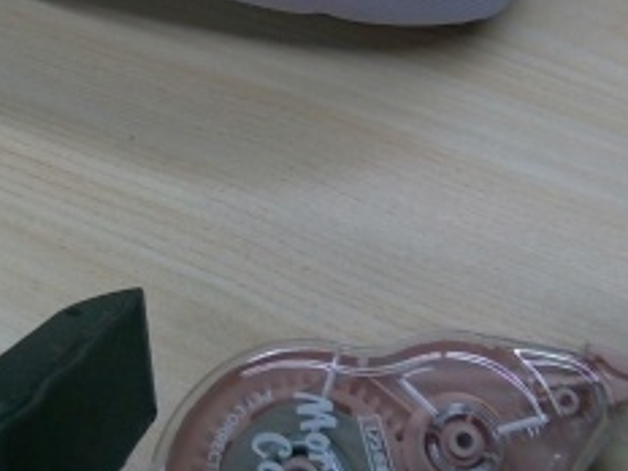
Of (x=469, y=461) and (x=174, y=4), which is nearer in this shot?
(x=469, y=461)

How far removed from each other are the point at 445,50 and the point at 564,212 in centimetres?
5.3

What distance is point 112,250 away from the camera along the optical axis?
135mm

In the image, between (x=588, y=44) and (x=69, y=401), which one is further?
(x=588, y=44)

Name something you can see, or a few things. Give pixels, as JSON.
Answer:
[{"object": "pink see-through correction tape roller", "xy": [377, 466]}]

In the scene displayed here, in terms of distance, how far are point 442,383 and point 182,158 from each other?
8.1 cm

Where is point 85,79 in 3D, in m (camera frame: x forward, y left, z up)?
(0.157, 0.057, 0.039)

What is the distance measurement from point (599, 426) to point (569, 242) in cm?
4.1

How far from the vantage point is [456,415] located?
0.333 ft

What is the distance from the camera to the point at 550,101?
143 millimetres

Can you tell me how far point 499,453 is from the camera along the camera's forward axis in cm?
9.9

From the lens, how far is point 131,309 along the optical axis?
3.12 inches

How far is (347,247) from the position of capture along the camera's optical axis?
13.0 centimetres

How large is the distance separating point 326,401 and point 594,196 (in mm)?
78

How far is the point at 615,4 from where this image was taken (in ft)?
0.508

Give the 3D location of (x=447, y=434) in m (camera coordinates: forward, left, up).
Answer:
(0.100, -0.024, -0.035)

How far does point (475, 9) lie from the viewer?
138 mm
